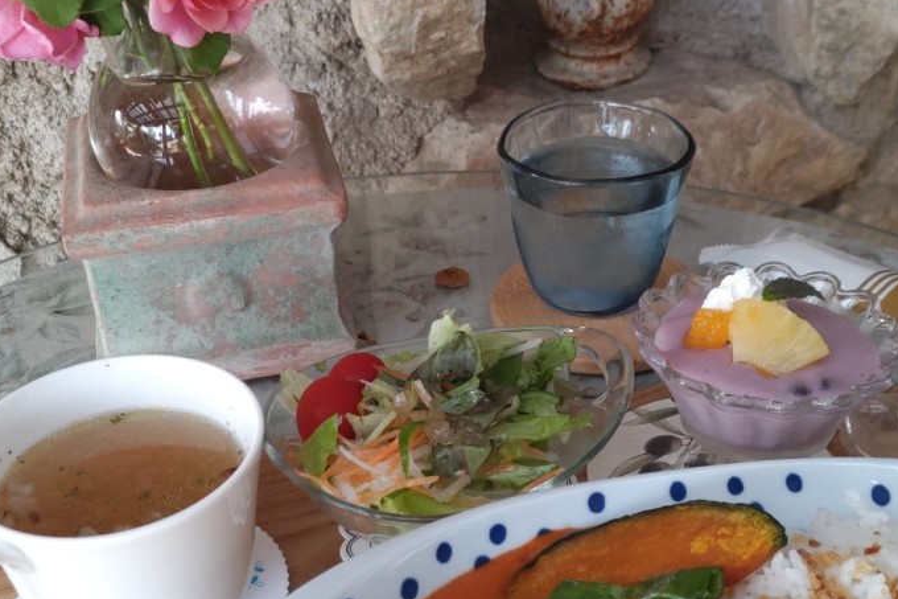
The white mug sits 22.3 inches from the camera.
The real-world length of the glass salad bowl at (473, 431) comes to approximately 5.0 inches.
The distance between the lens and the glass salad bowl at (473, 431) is 26.0 inches.
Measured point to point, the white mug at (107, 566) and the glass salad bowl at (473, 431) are 5.9 inches apart.
